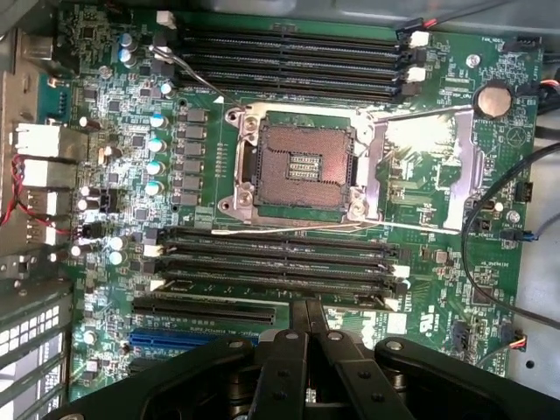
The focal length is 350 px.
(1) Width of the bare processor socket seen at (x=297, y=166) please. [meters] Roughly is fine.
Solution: 0.06 m
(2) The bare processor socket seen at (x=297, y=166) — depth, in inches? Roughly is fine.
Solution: 8 in
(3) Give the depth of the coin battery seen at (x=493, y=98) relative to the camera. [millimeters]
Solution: 208 mm
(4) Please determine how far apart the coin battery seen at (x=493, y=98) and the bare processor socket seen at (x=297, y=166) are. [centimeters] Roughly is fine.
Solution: 13 cm
